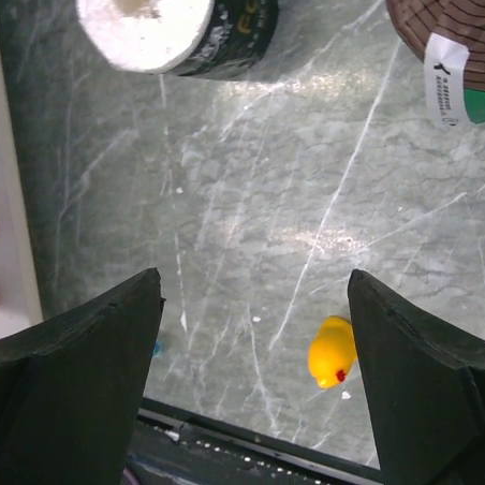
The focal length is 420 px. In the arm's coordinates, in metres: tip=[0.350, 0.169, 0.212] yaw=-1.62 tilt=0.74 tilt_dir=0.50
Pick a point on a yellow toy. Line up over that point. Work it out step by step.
Yellow toy: at (333, 348)
Going straight down, the gripper lands at: (376, 190)
Offset right in the picture ≈ -0.016 m
Offset up in the picture ≈ -0.119 m
Picture right, in the arm's axes = (cos(yaw), sin(yaw)) = (cos(-1.62), sin(-1.62)) = (-0.049, -0.999)
Picture up, in the arm's axes = (-sin(yaw), cos(yaw)) = (0.999, -0.049)
Move = offset right · picture right + offset up · picture up = -0.016 · (-0.049, -0.999) + (-0.119) · (0.999, -0.049) = (-0.118, 0.022) m
Goal = tip + move = (0.350, 0.169) + (-0.118, 0.022) = (0.232, 0.191) m
Distance to move = √((-0.118)² + 0.022²) = 0.120 m
Already lined up (within 0.02 m)? 0.120 ≥ 0.02, so no
